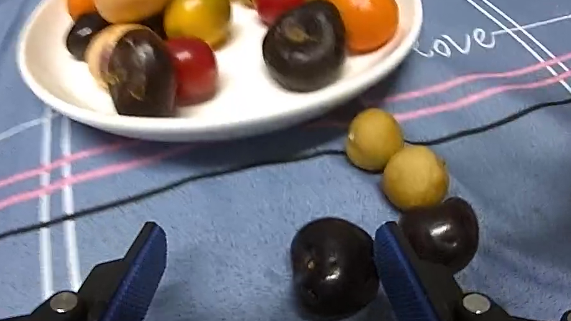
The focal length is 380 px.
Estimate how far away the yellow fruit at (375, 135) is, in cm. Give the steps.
Physical size ≈ 2.6 cm
Opposite edges: (352, 162), (393, 116)
Size in the image = sqrt((393 - 352)^2 + (162 - 116)^2) = 62 px
Distance = focal length * physical size / size in the image = 380 * 2.6 / 62 = 15.9 cm
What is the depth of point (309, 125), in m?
0.187
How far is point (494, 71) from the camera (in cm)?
20.7
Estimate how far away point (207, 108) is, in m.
0.189
